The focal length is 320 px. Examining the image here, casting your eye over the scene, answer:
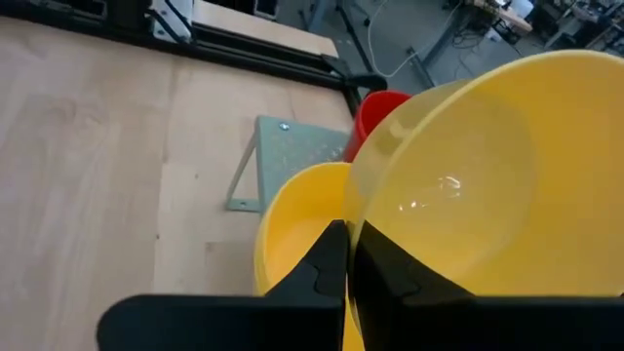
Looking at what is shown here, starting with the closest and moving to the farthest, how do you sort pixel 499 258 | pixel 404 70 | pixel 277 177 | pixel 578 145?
pixel 578 145 → pixel 499 258 → pixel 277 177 → pixel 404 70

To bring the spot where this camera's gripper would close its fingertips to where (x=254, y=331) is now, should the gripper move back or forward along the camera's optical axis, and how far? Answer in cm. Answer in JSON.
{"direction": "back", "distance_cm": 7.3}

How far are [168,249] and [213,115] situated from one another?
0.198 m

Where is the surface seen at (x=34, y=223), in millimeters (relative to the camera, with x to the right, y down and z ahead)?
(-245, 41, 275)

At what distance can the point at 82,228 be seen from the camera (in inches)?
11.34

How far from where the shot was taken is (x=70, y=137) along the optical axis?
0.332 m

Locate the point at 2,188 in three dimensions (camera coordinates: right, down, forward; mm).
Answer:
(-279, 11, 281)

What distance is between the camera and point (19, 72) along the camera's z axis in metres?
0.352

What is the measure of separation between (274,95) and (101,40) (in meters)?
0.247

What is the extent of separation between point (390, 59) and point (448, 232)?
111.78 inches

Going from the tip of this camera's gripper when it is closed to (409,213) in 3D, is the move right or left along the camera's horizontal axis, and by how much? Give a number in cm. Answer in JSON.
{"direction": "right", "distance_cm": 3.1}

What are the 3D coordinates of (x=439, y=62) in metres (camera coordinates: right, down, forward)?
(1.179, -1.071, 2.961)

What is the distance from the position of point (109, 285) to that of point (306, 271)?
0.911 feet

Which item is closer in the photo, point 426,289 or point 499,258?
point 426,289

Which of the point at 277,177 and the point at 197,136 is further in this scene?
the point at 197,136

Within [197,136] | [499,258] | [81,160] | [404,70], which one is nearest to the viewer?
[499,258]

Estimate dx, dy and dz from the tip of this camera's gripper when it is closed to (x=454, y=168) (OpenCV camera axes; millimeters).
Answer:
(49, -22, 24)

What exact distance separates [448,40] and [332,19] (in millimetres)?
1123

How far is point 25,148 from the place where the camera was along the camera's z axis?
0.308 meters

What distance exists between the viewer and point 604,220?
0.130 m

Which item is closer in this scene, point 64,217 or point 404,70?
point 64,217

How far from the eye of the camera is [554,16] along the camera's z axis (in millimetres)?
2938

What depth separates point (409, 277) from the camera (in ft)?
0.215

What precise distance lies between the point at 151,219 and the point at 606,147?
1.130ft

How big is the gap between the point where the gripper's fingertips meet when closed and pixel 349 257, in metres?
0.023

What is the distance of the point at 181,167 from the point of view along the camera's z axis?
0.367 m

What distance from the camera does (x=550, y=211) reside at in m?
0.140
